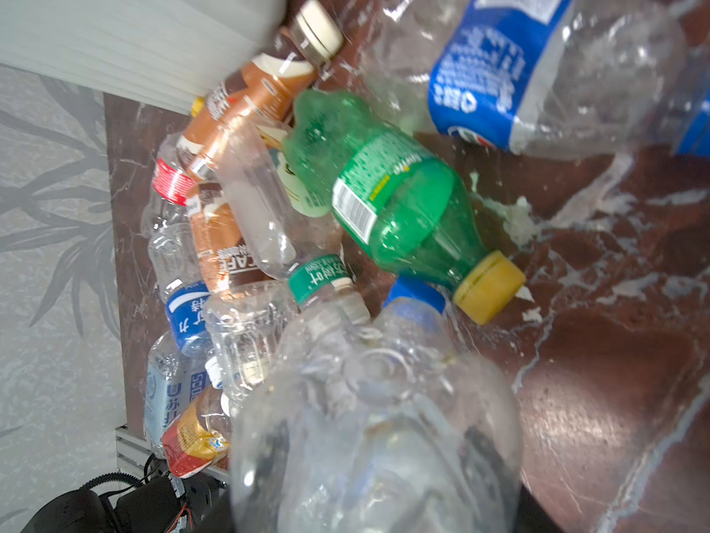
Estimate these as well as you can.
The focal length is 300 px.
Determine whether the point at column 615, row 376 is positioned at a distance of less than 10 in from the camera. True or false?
True.
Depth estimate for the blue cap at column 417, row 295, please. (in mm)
150 mm.
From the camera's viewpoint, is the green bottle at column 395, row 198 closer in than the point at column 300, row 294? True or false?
True.
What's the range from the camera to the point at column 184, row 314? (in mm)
279 mm.
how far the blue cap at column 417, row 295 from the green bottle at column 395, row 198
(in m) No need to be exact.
0.05 m.
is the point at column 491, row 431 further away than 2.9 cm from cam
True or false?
True.
